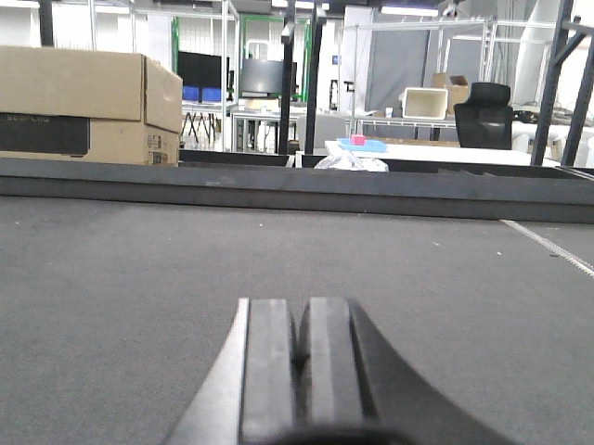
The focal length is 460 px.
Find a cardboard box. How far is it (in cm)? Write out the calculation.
Pixel: (87, 106)
Edge pixels: (86, 160), (92, 52)
Size in pixels = sqrt((92 - 86)**2 + (160 - 52)**2) = 108 px
Actual size ~ 20.6 cm
Depth = focal length * actual size / size in pixels = 460 * 20.6 / 108 = 87.7 cm
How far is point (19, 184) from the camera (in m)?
0.91
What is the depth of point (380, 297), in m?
0.56
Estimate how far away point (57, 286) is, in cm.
54.0
